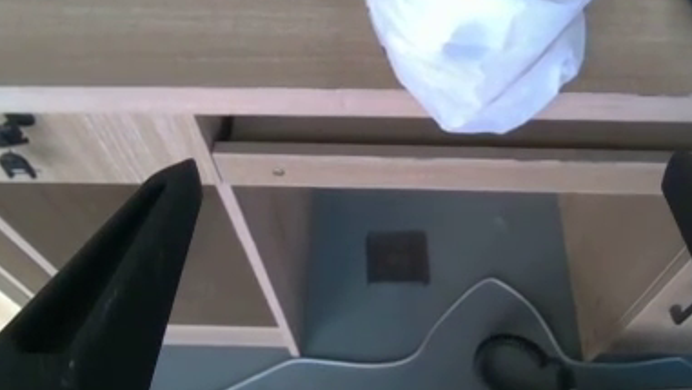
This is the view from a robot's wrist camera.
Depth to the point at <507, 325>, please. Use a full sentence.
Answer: The point at <507, 325> lies at roughly 100 centimetres from the camera.
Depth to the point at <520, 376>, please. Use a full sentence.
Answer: The point at <520, 376> lies at roughly 95 centimetres from the camera.
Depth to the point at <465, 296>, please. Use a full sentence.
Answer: The point at <465, 296> lies at roughly 103 centimetres from the camera.
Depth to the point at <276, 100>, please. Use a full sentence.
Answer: The point at <276, 100> lies at roughly 42 centimetres from the camera.
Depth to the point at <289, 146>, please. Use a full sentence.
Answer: The point at <289, 146> lies at roughly 51 centimetres from the camera.
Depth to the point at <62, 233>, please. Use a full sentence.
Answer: The point at <62, 233> lies at roughly 76 centimetres from the camera.
